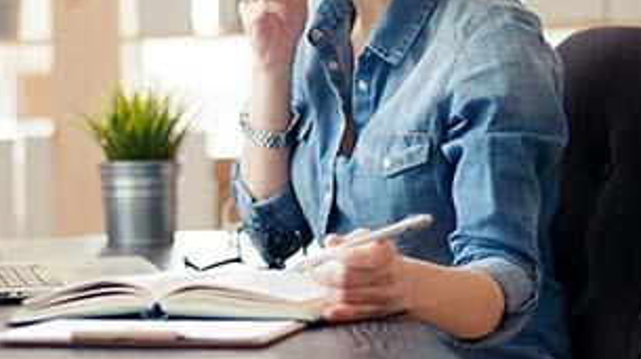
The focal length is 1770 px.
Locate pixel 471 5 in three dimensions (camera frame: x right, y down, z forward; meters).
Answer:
(0.16, -0.19, 1.93)

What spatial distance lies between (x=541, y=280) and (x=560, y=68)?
240 mm

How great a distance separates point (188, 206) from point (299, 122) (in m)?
1.44

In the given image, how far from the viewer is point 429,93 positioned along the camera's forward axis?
1.86 metres

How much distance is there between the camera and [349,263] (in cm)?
149

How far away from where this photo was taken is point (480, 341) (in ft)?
5.53

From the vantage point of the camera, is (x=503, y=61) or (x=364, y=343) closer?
(x=364, y=343)

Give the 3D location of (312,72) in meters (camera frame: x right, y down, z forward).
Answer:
(-0.01, -0.13, 2.12)

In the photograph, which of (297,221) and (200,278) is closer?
(200,278)

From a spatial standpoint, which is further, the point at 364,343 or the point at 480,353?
the point at 480,353

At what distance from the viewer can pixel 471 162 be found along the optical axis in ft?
5.73

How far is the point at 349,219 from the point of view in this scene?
2.01 metres

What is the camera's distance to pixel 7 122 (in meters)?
3.64

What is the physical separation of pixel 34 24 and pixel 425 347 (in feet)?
8.25

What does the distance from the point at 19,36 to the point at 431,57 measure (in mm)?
1807

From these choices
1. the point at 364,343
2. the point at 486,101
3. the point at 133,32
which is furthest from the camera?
the point at 133,32

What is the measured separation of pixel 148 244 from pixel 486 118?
0.85 meters

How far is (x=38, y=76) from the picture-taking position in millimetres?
3643

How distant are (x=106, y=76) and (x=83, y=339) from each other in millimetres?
2116

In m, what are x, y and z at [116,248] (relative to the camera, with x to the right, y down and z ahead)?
(-0.28, 0.10, 2.45)

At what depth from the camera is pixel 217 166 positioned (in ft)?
11.7

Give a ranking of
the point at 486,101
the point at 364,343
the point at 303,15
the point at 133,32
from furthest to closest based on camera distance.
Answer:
the point at 133,32
the point at 303,15
the point at 486,101
the point at 364,343

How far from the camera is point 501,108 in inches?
69.3
